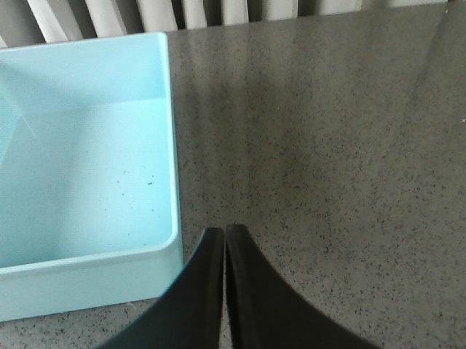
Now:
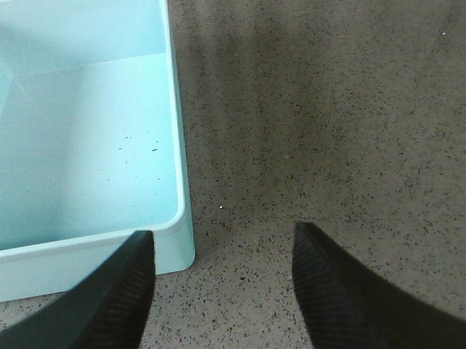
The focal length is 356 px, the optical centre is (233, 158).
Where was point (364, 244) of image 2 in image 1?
[340, 273]
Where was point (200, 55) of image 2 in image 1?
[195, 101]
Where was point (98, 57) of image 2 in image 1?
[102, 99]
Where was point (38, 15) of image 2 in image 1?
[51, 61]
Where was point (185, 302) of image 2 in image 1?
hidden
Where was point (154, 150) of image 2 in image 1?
[150, 183]
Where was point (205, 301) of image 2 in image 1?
hidden
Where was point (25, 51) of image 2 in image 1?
[35, 92]
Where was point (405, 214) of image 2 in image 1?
[377, 247]
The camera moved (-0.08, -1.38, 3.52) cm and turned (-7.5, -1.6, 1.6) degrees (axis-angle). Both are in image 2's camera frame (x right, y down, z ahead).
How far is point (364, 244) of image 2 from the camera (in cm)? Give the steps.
Same point in image 1: (340, 273)
Lens distortion: small
With the camera's turn undone = (340, 273) rotated by (7.5, 1.6, -1.6) degrees = (350, 221)
Shift in y = 221 - 244 = -23 px
Pixels from centre = 221 - 158 = 63 px
Depth = (focal length * move down - pixels from centre * move ahead) / shift = (356 * (-1.38) - 63 * 3.52) / (-23) = (-491.28 - 221.76) / (-23) = -713.04 / (-23) = 31.0 cm
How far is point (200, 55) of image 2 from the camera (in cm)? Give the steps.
Same point in image 1: (195, 101)
Lens distortion: small
With the camera's turn undone = (195, 101) rotated by (7.5, 1.6, -1.6) degrees = (202, 53)
Shift in x = 202 - 200 = 2 px, too small to triangulate
Estimated depth ≈ 47.7 cm
